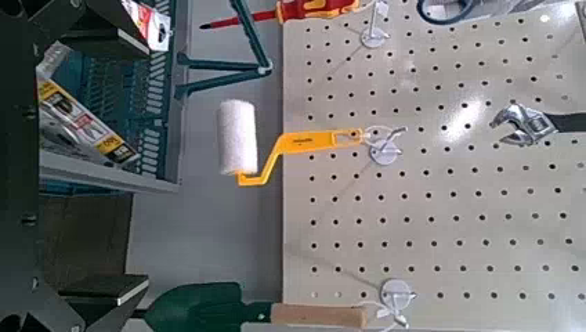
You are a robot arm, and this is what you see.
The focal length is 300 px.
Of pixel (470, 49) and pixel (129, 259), pixel (470, 49) is higher.
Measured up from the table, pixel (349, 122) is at 3.7 cm.
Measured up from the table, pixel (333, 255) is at 4.0 cm.
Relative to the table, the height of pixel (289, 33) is 3.3 cm.
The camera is 42.8 cm above the table.
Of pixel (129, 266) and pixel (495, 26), pixel (495, 26) is higher.
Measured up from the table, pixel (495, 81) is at 3.5 cm.
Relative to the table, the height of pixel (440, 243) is 3.9 cm.
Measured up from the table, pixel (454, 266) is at 3.9 cm.
